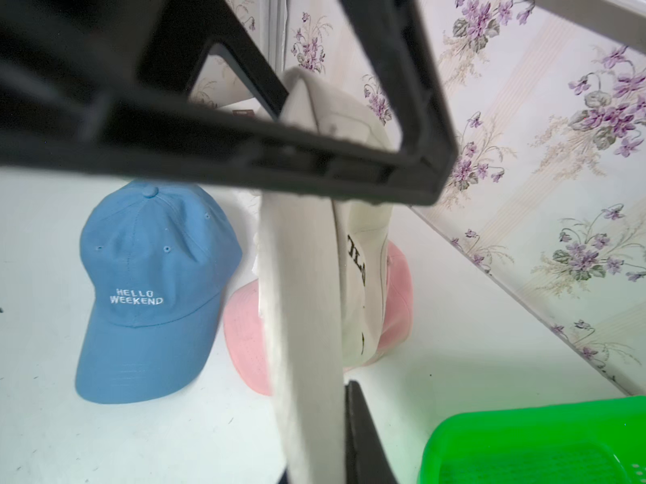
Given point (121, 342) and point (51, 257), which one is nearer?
point (121, 342)

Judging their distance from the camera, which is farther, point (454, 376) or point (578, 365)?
point (578, 365)

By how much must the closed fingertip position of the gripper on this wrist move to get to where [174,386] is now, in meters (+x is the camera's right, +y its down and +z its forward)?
(-0.172, 0.103, 0.220)

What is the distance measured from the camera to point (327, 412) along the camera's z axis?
6.5cm

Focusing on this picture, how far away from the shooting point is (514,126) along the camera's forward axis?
1.373 feet

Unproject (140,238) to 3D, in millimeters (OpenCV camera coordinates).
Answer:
(-197, -4, 301)

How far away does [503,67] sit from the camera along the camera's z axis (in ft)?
1.30

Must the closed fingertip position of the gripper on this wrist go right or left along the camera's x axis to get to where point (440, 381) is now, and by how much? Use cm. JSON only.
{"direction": "right", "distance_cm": 16.6}

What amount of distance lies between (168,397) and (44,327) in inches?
6.91

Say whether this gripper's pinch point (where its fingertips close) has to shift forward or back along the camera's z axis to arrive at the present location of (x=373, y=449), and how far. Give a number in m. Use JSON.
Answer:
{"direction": "back", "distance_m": 0.035}

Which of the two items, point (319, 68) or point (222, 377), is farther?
point (319, 68)

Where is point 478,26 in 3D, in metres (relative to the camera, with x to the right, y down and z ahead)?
(0.235, -0.303, 0.400)

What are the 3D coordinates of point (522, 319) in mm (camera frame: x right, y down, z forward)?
(355, 129, 472)

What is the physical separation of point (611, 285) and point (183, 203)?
63.8 centimetres

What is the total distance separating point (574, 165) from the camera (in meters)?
0.39

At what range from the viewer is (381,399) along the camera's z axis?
0.36 metres

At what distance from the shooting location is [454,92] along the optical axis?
18.08 inches

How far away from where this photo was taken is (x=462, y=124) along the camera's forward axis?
1.544 feet

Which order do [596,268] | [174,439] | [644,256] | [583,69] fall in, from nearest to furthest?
[174,439] < [583,69] < [644,256] < [596,268]

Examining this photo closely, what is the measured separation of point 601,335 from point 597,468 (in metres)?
0.20

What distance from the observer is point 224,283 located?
1.246 ft

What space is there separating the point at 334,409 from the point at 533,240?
1.777 feet

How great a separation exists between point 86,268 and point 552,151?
0.63 m

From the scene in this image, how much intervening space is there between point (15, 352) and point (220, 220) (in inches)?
10.32

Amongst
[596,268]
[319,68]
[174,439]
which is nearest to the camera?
[174,439]

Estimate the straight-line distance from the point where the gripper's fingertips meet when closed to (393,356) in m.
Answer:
0.33

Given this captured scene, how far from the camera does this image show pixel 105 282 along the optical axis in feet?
0.99
